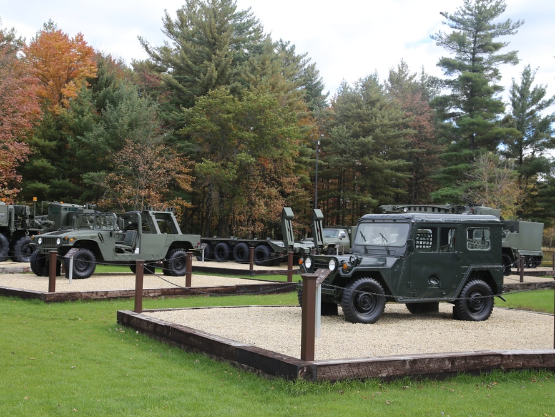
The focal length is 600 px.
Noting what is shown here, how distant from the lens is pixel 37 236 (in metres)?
16.2

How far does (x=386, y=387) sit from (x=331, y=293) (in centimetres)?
361

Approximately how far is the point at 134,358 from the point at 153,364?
0.40 meters

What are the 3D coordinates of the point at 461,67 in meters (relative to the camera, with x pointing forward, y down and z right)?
(40.02, -9.35, 12.16)

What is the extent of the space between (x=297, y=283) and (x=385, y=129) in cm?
3306

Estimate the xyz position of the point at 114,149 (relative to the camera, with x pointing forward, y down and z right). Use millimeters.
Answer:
(31719, -3076, -8541)

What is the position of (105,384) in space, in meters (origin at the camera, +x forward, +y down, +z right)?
(5.90, 1.72, -1.68)

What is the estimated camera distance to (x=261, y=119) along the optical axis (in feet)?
108

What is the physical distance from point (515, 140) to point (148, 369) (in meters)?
42.4

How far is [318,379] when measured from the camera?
587 centimetres

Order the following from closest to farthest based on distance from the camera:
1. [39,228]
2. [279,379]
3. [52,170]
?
1. [279,379]
2. [39,228]
3. [52,170]

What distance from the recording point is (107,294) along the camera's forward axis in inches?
494

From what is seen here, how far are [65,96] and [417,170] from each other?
2605 cm

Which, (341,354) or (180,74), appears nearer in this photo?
(341,354)

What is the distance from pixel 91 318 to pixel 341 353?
197 inches

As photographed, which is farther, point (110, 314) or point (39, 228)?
point (39, 228)

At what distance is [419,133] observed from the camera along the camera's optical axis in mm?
46492

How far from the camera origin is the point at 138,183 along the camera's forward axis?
98.1 ft

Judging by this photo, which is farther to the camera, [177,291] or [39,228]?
[39,228]

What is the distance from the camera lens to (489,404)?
559cm

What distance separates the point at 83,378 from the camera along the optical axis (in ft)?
20.0

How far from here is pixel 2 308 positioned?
1087 centimetres

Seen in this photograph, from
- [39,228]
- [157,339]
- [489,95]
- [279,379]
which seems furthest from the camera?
[489,95]
